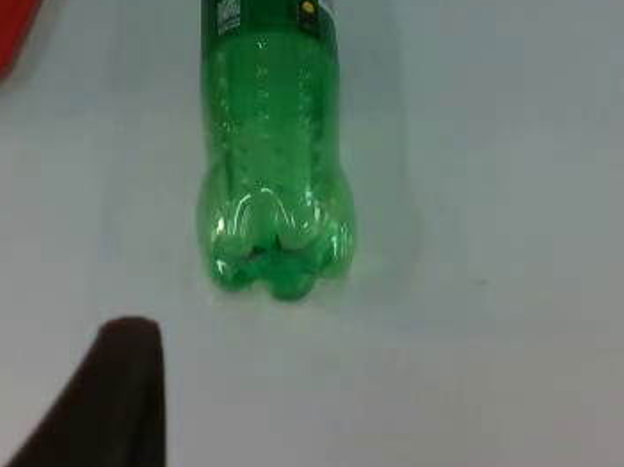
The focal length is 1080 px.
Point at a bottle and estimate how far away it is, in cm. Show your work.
Location: (276, 205)
Edges: (203, 75), (338, 75)
Span in the image = 338 − 203 = 135 px
True span ≈ 5.7 cm
Depth = focal length × true span ÷ span in the image = 1080 × 5.7 ÷ 135 = 45.6 cm
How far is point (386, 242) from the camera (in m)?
0.449
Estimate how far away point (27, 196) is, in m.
0.476
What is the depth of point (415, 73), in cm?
50.7
